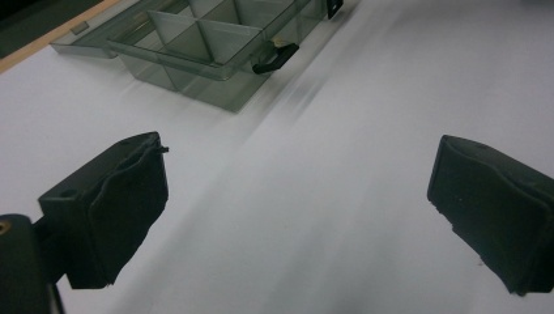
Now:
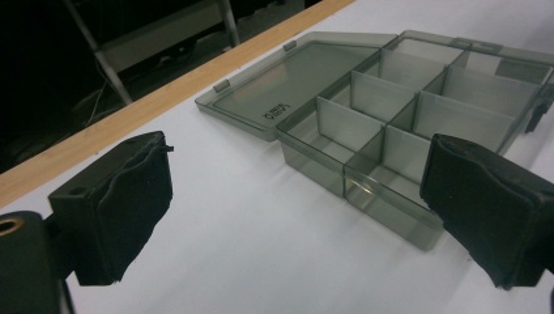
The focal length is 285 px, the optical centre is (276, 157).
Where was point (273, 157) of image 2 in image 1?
[124, 76]
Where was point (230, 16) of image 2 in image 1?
out of view
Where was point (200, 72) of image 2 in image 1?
[70, 26]
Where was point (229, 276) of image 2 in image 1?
[74, 168]
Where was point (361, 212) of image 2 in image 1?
[192, 99]
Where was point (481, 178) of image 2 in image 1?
on the gripper
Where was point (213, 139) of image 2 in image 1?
[71, 74]
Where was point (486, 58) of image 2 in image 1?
out of view
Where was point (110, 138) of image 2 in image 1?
out of view
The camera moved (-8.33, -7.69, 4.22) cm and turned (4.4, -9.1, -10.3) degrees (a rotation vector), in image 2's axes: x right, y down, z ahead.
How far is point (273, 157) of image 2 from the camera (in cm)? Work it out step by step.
Same point in image 1: (124, 76)
Lens distortion: small
Without the rotation = (124, 76) rotated by (-4.4, 9.1, 10.3) degrees = (193, 84)
Disparity in x = 193 - 273 = -80 px
Pixels from centre = 193 - 276 = -83 px
Depth = (focal length * move right - pixels from centre * move ahead) / disparity = (285 * (-8.33) - (-83) * 4.22) / (-80) = (-2374.05 - (-350.26)) / (-80) = -2023.79 / (-80) = 25.3 cm
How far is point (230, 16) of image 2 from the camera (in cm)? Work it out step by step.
Same point in image 1: out of view, so can't triangulate
Estimated depth: about 165.2 cm
